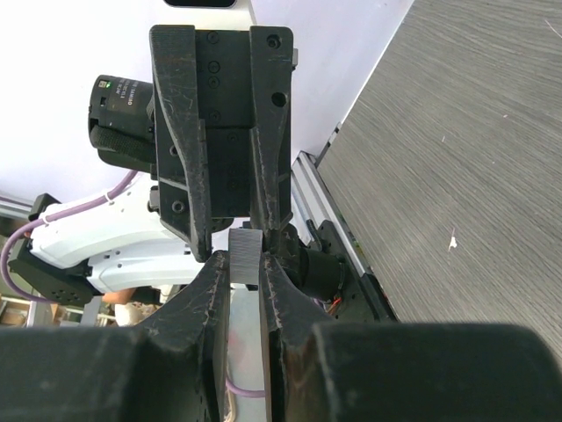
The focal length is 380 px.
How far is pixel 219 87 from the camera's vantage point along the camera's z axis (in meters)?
0.19

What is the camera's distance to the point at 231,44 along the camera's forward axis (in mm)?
187

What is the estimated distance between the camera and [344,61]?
2.202ft

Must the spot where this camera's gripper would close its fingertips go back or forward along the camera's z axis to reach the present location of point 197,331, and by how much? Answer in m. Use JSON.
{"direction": "back", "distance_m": 0.077}

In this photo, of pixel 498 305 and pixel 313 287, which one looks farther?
pixel 313 287

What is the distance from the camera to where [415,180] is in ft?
1.48

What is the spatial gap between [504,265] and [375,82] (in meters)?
0.36

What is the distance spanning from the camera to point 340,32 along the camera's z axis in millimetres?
641

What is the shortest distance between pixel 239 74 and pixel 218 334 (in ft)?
0.46

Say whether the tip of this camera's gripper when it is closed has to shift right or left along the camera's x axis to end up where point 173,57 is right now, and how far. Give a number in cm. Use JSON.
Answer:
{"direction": "left", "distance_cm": 3.7}

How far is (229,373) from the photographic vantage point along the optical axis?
0.75 meters

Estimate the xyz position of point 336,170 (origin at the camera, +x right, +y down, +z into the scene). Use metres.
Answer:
(0.088, -0.064, 0.619)

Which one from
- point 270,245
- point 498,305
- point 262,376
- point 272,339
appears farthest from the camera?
point 262,376

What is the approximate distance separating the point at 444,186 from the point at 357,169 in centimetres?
17.0

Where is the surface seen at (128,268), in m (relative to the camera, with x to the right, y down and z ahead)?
(-0.180, 0.068, 0.435)

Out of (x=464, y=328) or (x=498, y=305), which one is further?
(x=498, y=305)

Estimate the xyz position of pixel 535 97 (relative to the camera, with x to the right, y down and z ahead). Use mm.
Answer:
(222, -100, 349)

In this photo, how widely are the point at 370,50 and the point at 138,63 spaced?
387 mm

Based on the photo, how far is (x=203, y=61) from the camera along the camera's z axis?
0.604 ft

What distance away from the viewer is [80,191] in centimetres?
68.2

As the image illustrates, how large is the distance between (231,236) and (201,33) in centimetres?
10.7

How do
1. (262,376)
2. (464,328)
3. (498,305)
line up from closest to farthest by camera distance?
(464,328), (498,305), (262,376)

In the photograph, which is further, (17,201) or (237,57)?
(17,201)

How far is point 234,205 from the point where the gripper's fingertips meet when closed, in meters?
0.06

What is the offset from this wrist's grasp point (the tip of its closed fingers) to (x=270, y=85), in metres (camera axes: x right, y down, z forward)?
(0.009, -0.080, 0.034)

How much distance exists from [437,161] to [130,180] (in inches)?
13.11

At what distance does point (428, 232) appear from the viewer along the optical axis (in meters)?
0.41
